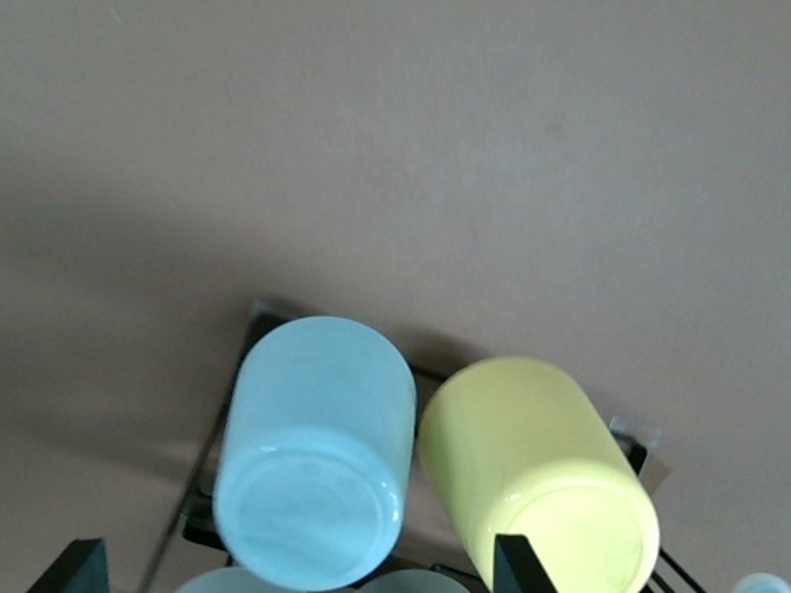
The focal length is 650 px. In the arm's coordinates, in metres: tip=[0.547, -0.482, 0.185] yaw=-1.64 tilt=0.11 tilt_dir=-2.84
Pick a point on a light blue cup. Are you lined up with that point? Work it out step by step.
Light blue cup: at (313, 470)
Spot straight below the gripper: (306, 490)
Offset right in the image ≈ 0.003 m
Offset up in the image ≈ 0.006 m
Image right, in the arm's axes = (cos(yaw), sin(yaw)) = (cos(-1.64), sin(-1.64)) = (-0.069, -0.998)
Image up, in the arm's axes = (-sin(yaw), cos(yaw)) = (0.998, -0.069)
Move = offset right · image right + offset up · image up = 0.003 · (-0.069, -0.998) + 0.006 · (0.998, -0.069) = (0.006, -0.003) m
Goal = tip + move = (0.547, -0.482) + (0.006, -0.003) = (0.553, -0.485) m
Length of the move = √(0.006² + (-0.003)²) = 0.007 m
Lined up (within 0.02 m)? 0.007 < 0.02, so yes
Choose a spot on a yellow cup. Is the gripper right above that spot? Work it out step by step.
Yellow cup: at (544, 470)
Spot straight below the gripper: (306, 490)
Offset right in the image ≈ 0.073 m
Offset up in the image ≈ 0.003 m
Image right, in the arm's axes = (cos(yaw), sin(yaw)) = (cos(-1.64), sin(-1.64)) = (-0.069, -0.998)
Image up, in the arm's axes = (-sin(yaw), cos(yaw)) = (0.998, -0.069)
Move = offset right · image right + offset up · image up = 0.073 · (-0.069, -0.998) + 0.003 · (0.998, -0.069) = (-0.002, -0.073) m
Goal = tip + move = (0.547, -0.482) + (-0.002, -0.073) = (0.545, -0.555) m
Length of the move = √((-0.002)² + (-0.073)²) = 0.073 m
Lined up (within 0.02 m)? 0.073 ≥ 0.02, so no
